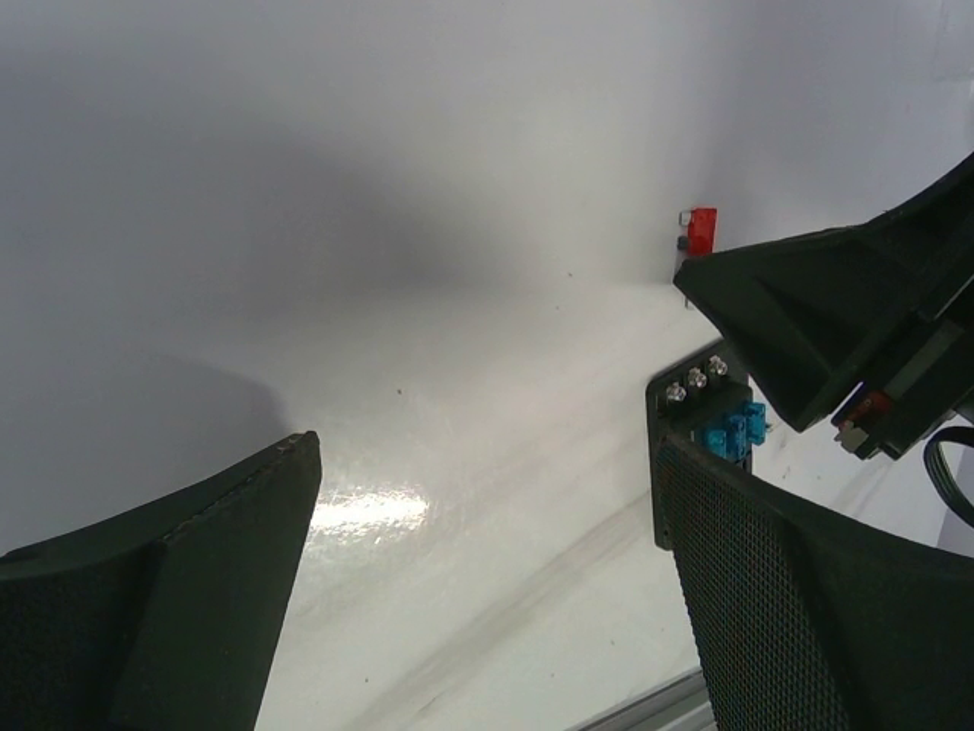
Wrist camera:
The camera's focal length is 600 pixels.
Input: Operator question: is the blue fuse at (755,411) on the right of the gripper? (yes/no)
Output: yes
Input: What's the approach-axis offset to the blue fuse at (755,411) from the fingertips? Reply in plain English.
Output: Looks like 6.5 cm.
